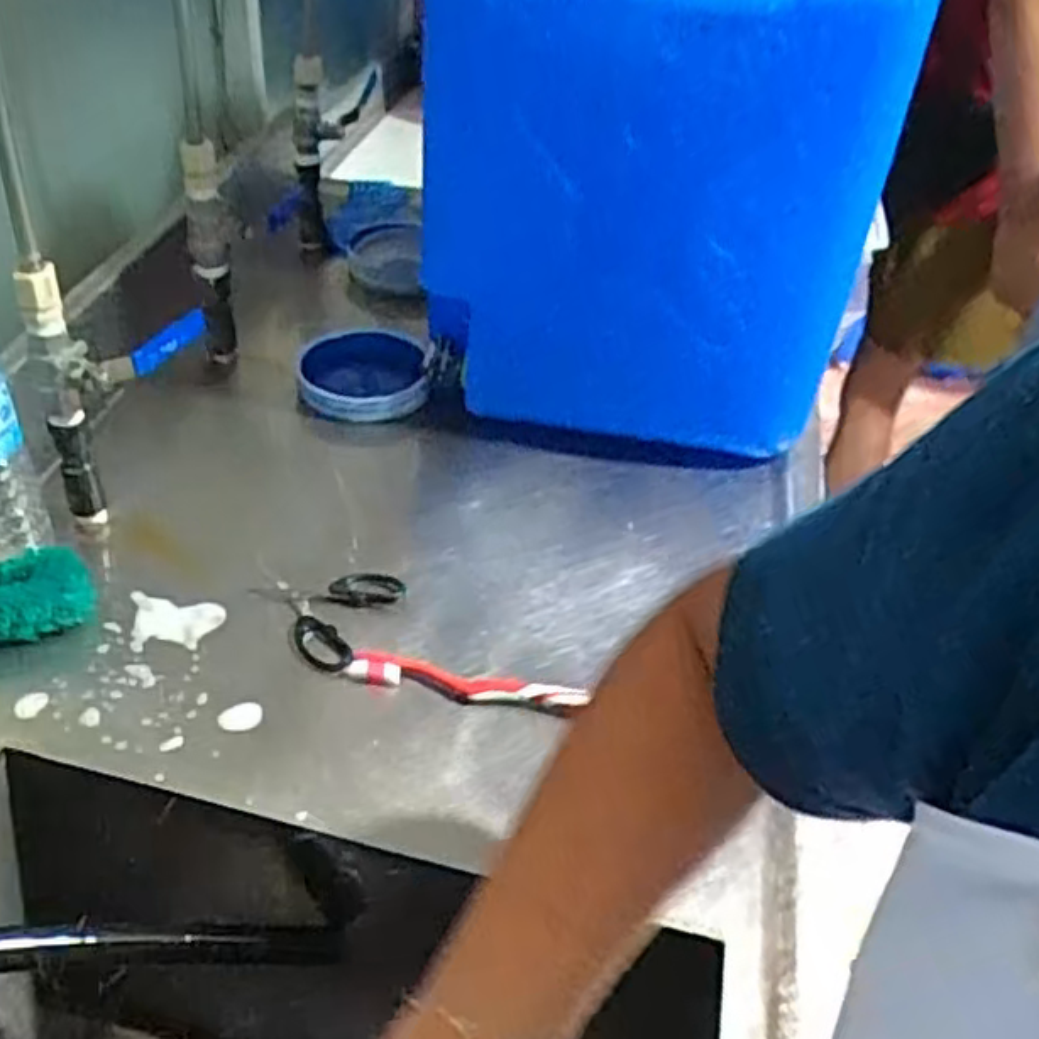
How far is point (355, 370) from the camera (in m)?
0.884
